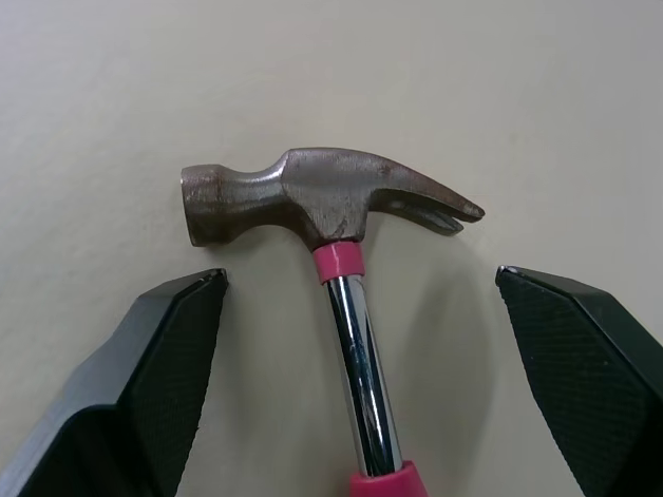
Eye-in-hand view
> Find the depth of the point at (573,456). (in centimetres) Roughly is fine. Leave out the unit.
7
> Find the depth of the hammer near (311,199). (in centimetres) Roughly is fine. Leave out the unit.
10
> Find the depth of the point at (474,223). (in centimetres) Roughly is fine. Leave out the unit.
12
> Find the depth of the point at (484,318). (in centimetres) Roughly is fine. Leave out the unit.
11
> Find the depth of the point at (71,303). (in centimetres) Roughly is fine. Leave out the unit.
10
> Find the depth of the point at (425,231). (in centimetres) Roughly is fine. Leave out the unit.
12
